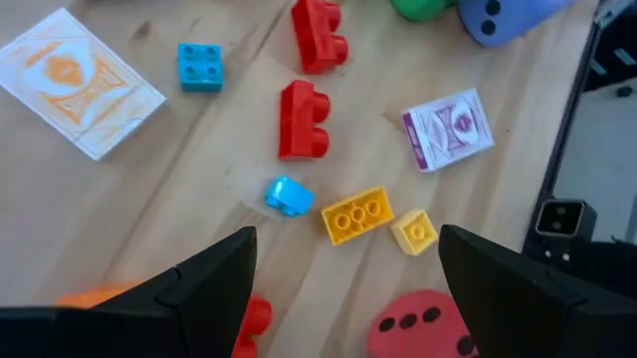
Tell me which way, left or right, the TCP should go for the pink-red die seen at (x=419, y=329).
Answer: That's right.
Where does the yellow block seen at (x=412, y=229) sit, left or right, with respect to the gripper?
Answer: Right!
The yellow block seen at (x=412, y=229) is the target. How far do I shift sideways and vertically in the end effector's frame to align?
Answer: Shift 7.5 cm to the right and 9.0 cm down.
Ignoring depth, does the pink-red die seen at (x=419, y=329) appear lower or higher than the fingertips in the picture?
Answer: The pink-red die seen at (x=419, y=329) is lower in the picture.
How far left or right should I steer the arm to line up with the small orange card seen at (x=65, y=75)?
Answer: About 18.8 cm to the left.
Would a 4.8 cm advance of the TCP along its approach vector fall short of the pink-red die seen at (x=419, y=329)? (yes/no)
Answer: yes
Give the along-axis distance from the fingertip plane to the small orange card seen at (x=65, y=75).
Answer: Something like 13.5 cm.
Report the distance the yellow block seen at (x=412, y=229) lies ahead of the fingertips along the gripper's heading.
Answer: 17.5 cm more.
